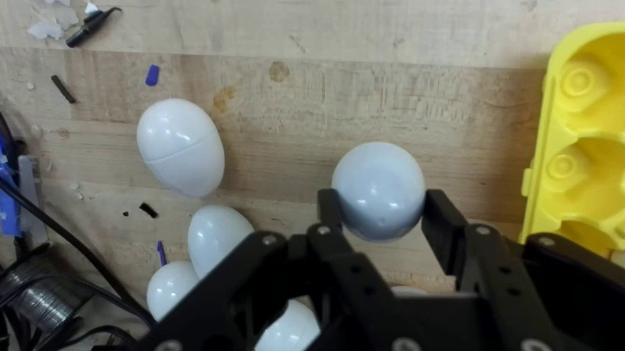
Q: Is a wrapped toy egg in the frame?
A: no
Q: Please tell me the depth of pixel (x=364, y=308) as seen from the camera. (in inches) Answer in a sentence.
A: The camera is separated from pixel (x=364, y=308) by 3.2 inches.
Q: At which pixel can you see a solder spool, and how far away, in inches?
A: (x=42, y=290), 10.5 inches
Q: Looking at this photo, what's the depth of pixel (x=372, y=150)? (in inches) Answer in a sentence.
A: In camera coordinates, pixel (x=372, y=150) has a depth of 6.7 inches.
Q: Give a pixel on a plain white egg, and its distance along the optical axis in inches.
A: (x=378, y=182), 6.2 inches
